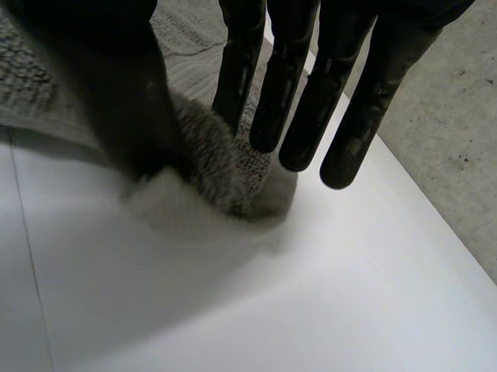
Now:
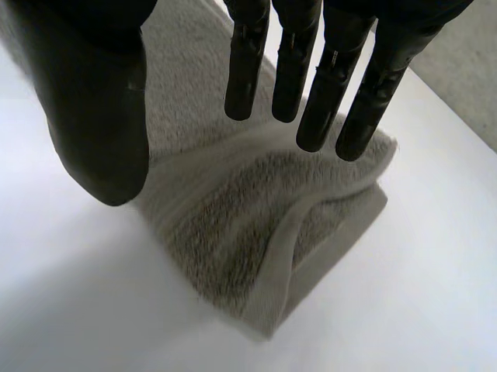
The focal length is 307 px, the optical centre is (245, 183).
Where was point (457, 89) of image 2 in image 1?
[482, 236]
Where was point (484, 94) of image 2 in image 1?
out of view
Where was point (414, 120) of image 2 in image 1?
[445, 271]
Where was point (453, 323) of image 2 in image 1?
out of view
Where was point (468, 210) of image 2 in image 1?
out of view
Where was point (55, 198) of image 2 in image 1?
out of view
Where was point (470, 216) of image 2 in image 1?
out of view
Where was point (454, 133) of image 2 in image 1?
[488, 296]
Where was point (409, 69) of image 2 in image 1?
[427, 199]
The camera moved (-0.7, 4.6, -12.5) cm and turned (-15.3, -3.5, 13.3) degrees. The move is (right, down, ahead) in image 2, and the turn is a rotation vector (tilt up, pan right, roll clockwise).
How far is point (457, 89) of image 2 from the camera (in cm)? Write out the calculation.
Same point in image 1: (482, 236)
Lens distortion: small
With the camera's turn undone = (482, 236) rotated by (15.3, 3.5, -13.3) degrees = (514, 93)
Disparity in x = 514 - 457 = 57 px
Pixels from centre = 514 - 245 = 269 px
Depth = (focal length * move right - pixels from centre * move ahead) / disparity = (307 * (-0.7) - 269 * (-12.5)) / 57 = (-214.9 - (-3362.5)) / 57 = 3147.6 / 57 = 55.2 cm
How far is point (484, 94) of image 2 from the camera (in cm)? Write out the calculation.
Same point in image 1: out of view, so can't triangulate
Depth by eye ≈ 52.4 cm
